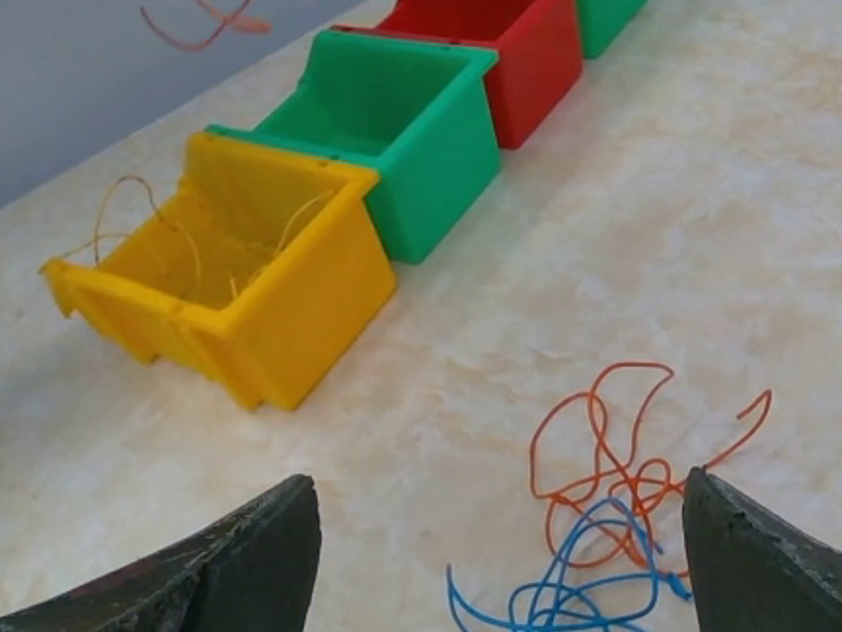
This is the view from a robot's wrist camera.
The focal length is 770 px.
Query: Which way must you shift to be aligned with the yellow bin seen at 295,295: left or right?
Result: Left.
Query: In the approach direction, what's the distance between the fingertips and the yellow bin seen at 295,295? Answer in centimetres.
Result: 19.5 centimetres.
